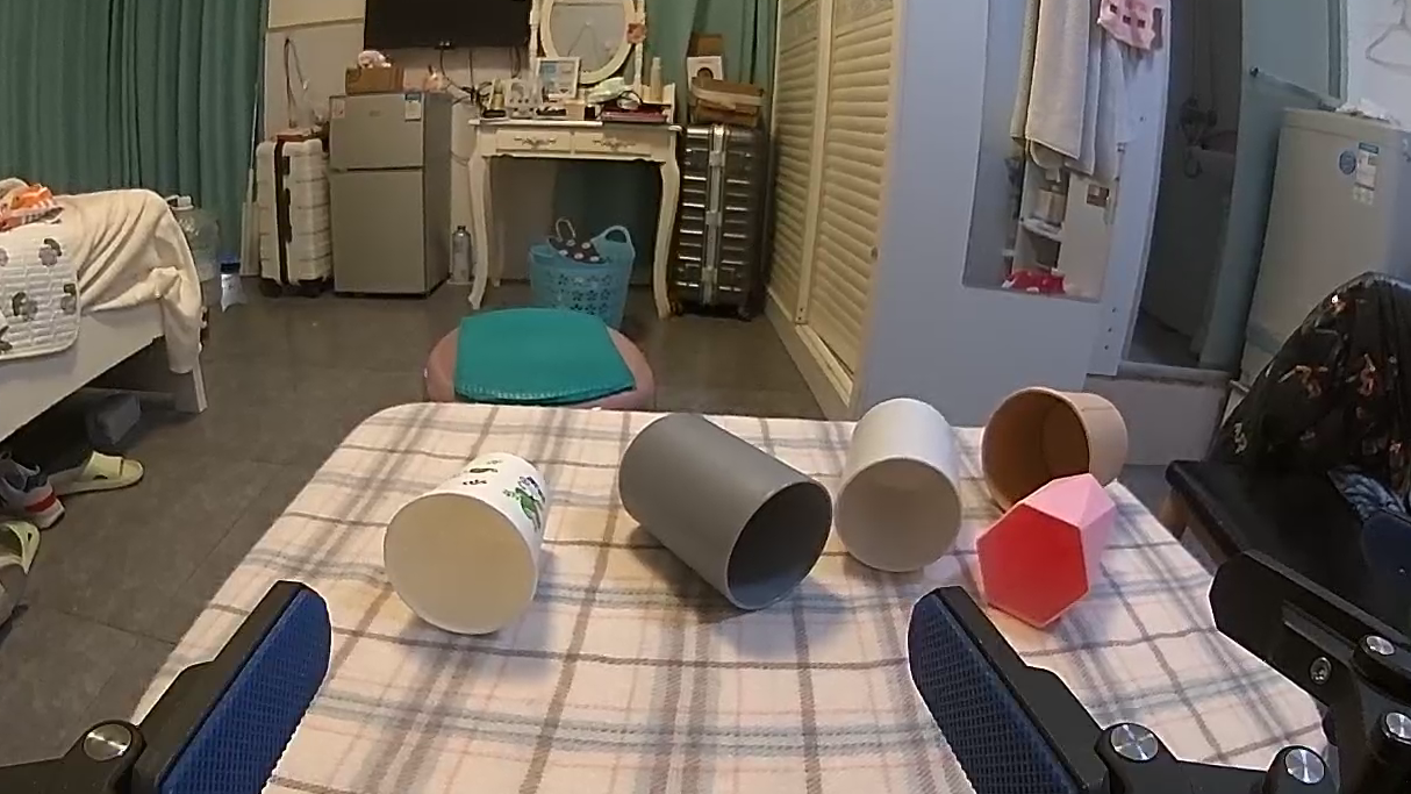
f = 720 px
Question: A point one quarter of the way from the grey cylindrical cup near (736, 513) toward the white printed cup near (465, 544) lies on which side of the grey cylindrical cup near (736, 513), left or right?
Answer: left

Question: If the robot pushed the white printed cup near (465, 544) sideways toward the brown paper cup near (1046, 434), would it push to the left or right, as seen by the camera?
Answer: right

Question: If x were measured leftward from the right edge, which of the brown paper cup near (1046, 434) and the image centre would have the higher x, the centre or the object?
Answer: the centre

